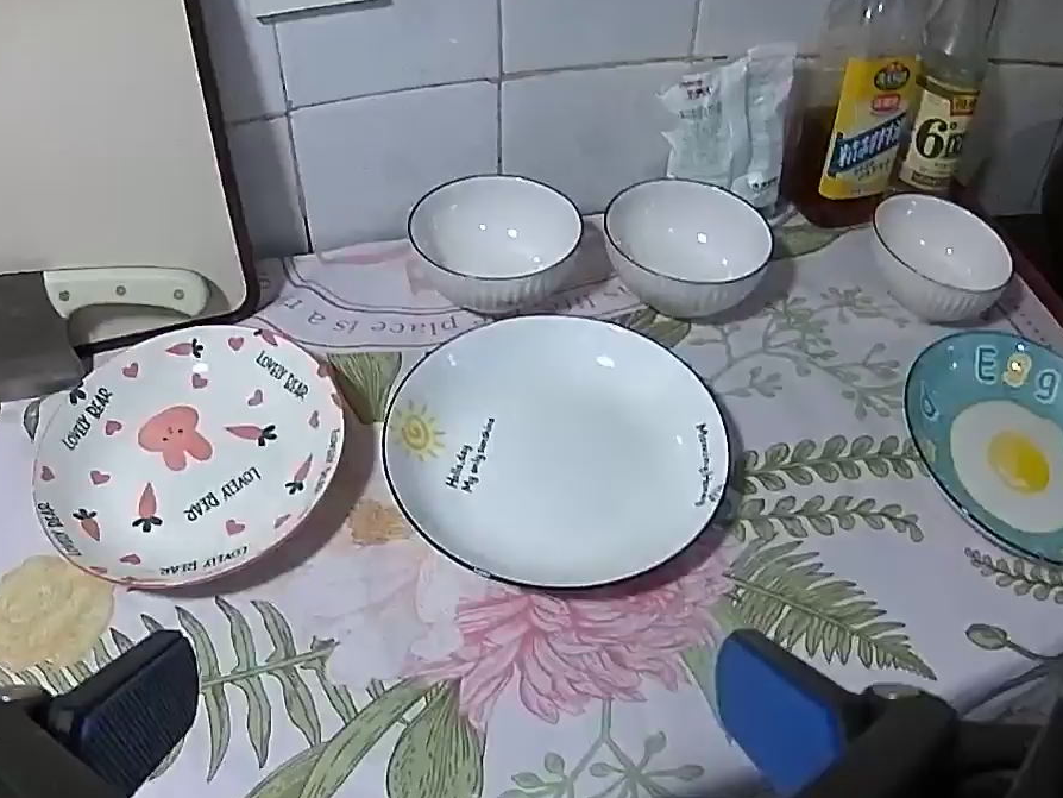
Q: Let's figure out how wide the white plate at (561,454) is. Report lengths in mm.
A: Best guess: 201 millimeters.
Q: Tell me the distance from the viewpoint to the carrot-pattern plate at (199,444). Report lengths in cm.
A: Around 55.1 centimeters.
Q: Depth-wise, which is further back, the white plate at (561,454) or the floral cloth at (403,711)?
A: The white plate is more distant.
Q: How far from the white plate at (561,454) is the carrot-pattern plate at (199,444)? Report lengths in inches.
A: It's about 8.9 inches.
